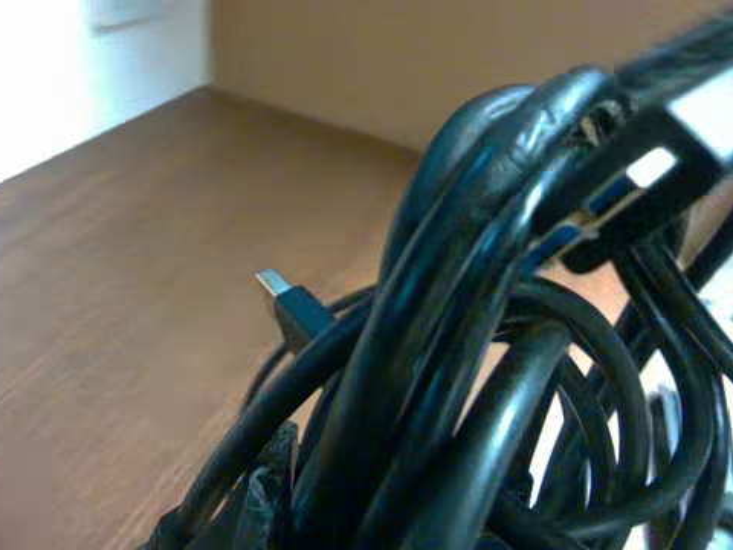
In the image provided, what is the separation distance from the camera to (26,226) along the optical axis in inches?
20.32

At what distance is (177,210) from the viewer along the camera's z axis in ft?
1.923

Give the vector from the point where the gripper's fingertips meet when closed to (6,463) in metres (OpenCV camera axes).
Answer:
(-0.246, 0.098, 0.237)

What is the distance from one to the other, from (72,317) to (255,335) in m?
0.166

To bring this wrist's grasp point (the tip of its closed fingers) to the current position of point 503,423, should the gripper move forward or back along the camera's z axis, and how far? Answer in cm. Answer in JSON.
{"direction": "back", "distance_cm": 3.0}

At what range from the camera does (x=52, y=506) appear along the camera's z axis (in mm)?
317

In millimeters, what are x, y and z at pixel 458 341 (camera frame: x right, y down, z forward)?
(13, 9, 70)

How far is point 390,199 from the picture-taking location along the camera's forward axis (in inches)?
26.92

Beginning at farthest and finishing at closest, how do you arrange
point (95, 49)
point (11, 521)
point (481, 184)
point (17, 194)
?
point (95, 49)
point (17, 194)
point (11, 521)
point (481, 184)

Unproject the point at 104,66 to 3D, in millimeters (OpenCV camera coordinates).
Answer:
(-354, -282, 652)

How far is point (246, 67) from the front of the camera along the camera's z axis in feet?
2.771

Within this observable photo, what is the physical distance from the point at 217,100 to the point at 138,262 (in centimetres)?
43.9

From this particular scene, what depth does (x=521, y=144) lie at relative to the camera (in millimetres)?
72

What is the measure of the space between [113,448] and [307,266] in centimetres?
26.5

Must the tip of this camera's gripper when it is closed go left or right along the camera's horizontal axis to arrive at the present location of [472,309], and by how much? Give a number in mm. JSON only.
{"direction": "right", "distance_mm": 20}

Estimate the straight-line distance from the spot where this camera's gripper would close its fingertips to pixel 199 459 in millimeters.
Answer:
308

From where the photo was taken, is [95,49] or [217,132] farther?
[217,132]

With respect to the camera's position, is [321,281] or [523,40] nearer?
[321,281]

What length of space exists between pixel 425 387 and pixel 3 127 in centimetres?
66.5

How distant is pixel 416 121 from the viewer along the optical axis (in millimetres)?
795

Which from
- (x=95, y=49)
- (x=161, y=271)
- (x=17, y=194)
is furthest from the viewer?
(x=95, y=49)

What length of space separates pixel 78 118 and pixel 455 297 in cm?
72.8

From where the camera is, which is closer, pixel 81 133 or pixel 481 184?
pixel 481 184

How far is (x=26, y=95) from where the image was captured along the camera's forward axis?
55.9 centimetres

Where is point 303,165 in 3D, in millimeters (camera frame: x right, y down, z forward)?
(-92, -158, 716)

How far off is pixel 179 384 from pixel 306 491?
0.372 metres

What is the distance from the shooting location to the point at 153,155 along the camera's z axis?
67.0cm
